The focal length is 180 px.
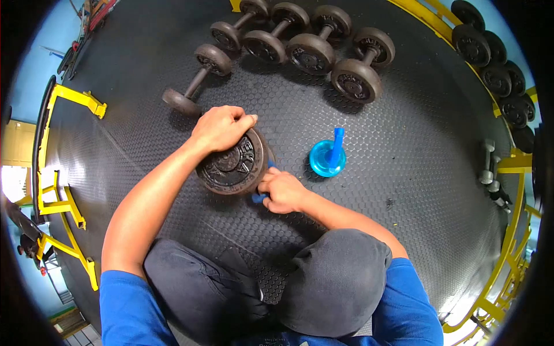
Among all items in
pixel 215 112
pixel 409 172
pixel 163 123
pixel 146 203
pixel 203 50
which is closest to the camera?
pixel 146 203

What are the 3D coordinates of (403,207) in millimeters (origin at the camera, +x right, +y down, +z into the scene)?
(423, 129, 470)

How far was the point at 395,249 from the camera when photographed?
0.258 meters

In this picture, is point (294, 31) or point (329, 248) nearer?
point (329, 248)

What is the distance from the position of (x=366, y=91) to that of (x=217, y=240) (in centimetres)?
63.6

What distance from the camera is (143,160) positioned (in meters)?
0.574

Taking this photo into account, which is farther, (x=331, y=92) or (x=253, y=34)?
(x=331, y=92)

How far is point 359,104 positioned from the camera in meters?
0.497

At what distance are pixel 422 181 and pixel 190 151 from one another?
2.223ft

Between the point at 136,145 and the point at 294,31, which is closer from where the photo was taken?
the point at 294,31

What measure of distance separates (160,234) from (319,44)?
0.844m

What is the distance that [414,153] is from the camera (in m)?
0.469

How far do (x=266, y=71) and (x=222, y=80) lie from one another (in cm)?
16.0

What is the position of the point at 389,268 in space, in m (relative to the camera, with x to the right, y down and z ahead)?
(0.186, 0.164, 0.211)

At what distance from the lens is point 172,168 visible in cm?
22.1

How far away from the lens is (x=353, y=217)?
33.2cm

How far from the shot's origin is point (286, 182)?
37.8 cm

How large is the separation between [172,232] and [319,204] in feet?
1.756

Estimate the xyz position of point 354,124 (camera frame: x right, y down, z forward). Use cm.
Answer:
(24.0, -13.4, 49.7)

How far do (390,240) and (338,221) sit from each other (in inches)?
4.70

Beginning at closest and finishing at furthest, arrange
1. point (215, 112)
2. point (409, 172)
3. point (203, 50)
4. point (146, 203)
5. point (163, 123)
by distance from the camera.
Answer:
point (146, 203) → point (215, 112) → point (203, 50) → point (409, 172) → point (163, 123)

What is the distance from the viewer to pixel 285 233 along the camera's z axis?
1.653ft

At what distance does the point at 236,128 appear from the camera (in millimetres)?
276
